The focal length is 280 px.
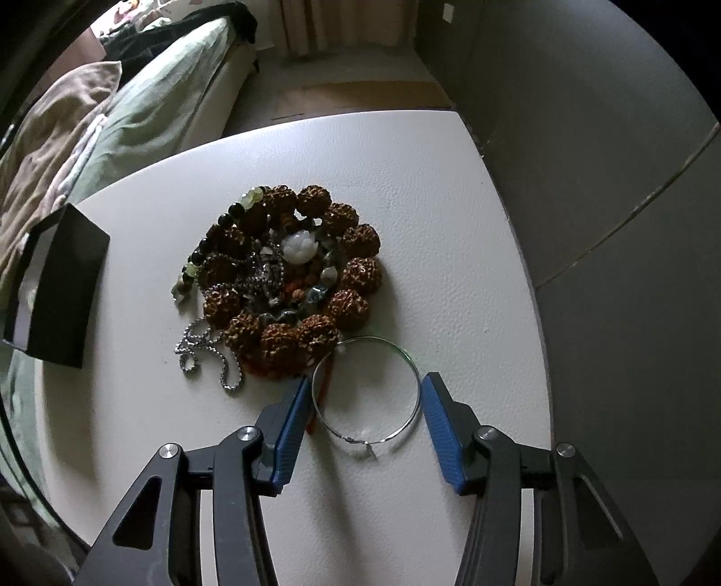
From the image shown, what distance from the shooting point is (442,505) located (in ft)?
0.346

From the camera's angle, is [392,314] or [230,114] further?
[230,114]

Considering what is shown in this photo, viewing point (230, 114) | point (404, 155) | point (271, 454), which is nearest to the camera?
point (271, 454)

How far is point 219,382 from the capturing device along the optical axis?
0.127m

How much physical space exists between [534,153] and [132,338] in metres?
0.746

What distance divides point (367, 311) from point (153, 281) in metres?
0.143

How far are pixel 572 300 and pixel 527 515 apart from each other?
50.7 cm

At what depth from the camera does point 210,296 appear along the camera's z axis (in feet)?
0.366

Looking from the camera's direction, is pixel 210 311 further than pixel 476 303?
No

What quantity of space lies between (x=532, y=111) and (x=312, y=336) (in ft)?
2.263

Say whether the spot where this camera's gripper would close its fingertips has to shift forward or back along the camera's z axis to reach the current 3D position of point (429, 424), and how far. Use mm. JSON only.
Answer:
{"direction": "back", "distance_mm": 25}

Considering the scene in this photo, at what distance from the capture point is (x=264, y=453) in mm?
71

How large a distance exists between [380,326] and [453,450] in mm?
71

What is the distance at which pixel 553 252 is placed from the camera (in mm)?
498

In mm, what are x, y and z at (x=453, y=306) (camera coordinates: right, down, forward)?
(44, -2, 132)

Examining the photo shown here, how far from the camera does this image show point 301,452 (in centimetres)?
11.6

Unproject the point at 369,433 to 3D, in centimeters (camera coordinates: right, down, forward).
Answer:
(0.2, 5.6, 11.8)

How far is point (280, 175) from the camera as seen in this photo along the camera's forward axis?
161mm

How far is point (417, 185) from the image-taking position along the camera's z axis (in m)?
0.154

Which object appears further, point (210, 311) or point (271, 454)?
point (210, 311)

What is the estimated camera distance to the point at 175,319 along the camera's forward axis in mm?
137

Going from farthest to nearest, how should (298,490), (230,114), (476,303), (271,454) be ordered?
1. (230,114)
2. (476,303)
3. (298,490)
4. (271,454)

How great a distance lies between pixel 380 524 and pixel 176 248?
0.657ft

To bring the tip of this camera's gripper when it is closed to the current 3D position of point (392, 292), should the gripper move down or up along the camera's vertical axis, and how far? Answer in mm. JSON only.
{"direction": "up", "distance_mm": 45}

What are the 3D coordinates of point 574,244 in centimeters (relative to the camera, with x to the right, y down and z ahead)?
(41.3, -13.1, 42.2)

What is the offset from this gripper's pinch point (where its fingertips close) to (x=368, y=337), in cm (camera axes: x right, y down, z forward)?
(0.1, -2.4, 0.1)

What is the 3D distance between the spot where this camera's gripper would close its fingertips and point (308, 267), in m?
0.065
